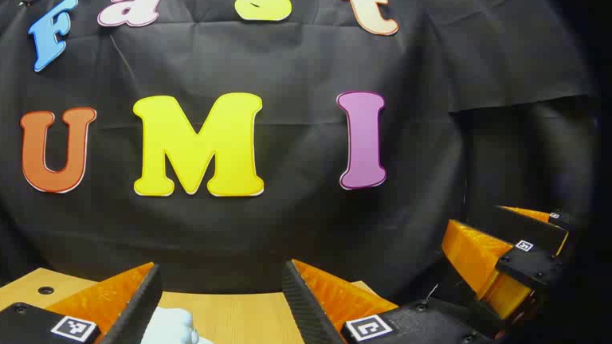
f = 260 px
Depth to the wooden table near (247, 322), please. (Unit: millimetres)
508 mm
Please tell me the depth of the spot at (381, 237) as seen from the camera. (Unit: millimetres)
748 mm
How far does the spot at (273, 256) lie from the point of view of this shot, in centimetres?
67.9 cm
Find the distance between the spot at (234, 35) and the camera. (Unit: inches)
24.1 in
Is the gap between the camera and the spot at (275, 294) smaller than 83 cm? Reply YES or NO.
YES
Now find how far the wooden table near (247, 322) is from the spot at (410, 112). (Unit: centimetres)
82.7 cm
